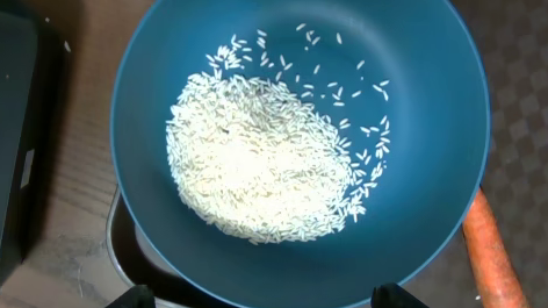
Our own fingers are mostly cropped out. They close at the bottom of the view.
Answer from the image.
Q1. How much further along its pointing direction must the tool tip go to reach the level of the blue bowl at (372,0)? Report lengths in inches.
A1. around 6.4 inches

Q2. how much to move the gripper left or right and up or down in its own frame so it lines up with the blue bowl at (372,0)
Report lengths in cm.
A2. right 6.1 centimetres, then up 6.5 centimetres

